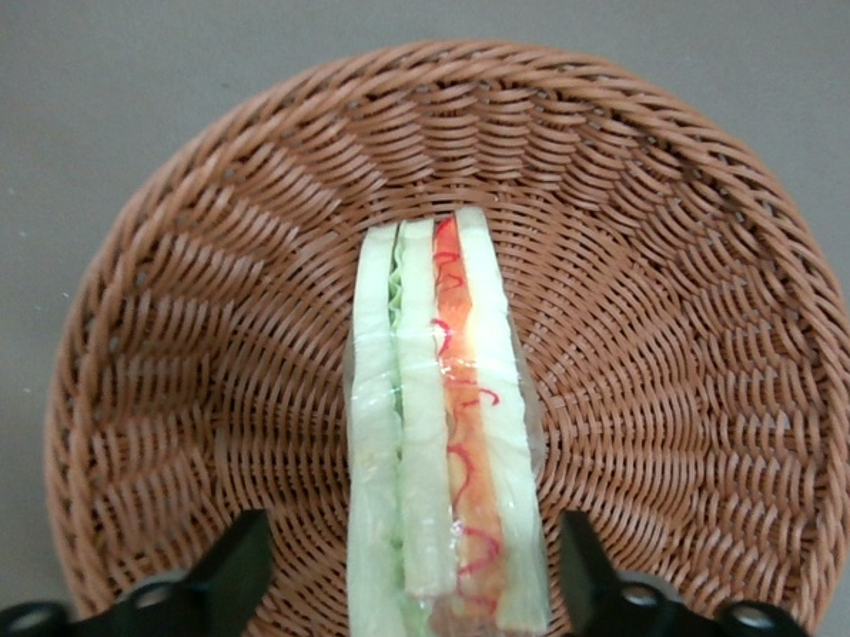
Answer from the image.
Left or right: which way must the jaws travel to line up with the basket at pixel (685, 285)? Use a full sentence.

With the gripper as reference, the basket at pixel (685, 285) sits to the right.

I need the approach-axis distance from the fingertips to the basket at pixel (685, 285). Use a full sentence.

Along where the gripper points, the separation between its tips and the basket at pixel (685, 285) is 0.08 m.

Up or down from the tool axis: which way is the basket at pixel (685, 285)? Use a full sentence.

To aim directly at the basket at pixel (685, 285), the end effector must shift, in its own frame, up.

